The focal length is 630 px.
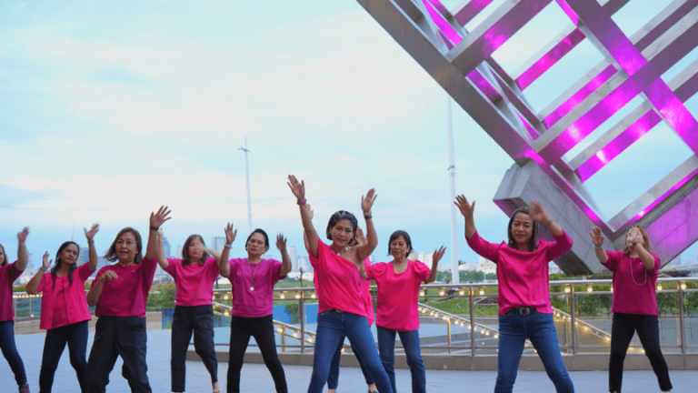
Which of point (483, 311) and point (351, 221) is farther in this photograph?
point (483, 311)

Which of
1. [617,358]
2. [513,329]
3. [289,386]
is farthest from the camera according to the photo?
[289,386]

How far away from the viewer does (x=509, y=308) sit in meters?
4.66

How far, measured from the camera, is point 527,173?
39.3ft

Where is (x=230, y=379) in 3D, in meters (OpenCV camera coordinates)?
(-1.12, 1.74, 5.95)

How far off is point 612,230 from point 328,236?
10016 millimetres

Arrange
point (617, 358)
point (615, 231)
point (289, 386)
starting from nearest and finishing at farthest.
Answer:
1. point (617, 358)
2. point (289, 386)
3. point (615, 231)

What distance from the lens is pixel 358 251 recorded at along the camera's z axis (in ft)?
16.3

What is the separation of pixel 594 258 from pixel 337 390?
8.00 meters

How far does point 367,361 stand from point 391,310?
1310 millimetres

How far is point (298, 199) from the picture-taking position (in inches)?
186

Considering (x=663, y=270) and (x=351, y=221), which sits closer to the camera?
(x=351, y=221)

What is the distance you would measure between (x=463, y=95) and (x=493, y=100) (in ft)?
3.29

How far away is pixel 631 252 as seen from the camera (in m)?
5.94

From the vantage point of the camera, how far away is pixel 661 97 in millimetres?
11375

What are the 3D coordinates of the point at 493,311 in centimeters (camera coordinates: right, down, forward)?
(194, 155, 847)

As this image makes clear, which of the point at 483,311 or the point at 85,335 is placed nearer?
the point at 85,335

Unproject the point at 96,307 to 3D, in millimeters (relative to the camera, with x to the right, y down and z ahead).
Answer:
(-2047, 904, 5098)

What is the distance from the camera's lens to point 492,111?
11.3 meters

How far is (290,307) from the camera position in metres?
9.56

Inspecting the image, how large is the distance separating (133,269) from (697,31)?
32.6ft

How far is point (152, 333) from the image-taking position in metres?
16.3

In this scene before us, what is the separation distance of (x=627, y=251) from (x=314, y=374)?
3.37m
